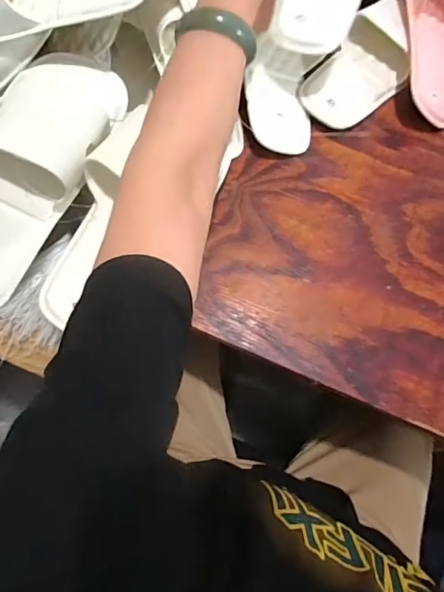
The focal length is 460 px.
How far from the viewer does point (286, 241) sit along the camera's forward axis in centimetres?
48.1

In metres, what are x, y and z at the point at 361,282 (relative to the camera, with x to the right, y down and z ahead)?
(0.137, -0.015, 0.471)

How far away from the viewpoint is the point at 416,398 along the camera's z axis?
443mm

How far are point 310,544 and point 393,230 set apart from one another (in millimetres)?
315

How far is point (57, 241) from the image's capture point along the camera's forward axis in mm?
471

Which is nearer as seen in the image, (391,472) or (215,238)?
(215,238)

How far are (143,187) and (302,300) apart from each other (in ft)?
0.743

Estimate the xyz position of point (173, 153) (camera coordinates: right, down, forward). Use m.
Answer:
(-0.032, -0.094, 0.297)

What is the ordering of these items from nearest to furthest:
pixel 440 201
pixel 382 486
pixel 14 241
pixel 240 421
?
pixel 14 241, pixel 440 201, pixel 382 486, pixel 240 421

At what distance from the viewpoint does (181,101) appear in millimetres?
302

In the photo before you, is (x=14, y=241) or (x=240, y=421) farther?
(x=240, y=421)

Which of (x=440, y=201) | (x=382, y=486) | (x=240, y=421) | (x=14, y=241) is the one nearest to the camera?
(x=14, y=241)

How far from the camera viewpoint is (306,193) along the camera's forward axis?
19.62 inches

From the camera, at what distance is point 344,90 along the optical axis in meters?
0.517

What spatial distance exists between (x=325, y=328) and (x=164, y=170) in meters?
0.238

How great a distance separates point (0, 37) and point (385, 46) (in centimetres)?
42.5

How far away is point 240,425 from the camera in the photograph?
1.253 m

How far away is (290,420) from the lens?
120.8 cm

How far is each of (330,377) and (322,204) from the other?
18.0 centimetres

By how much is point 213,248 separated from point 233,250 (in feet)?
0.065

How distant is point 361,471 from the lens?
60.0 cm

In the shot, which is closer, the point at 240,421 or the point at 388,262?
the point at 388,262

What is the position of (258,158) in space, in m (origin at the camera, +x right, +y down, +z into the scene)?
(0.040, -0.153, 0.507)
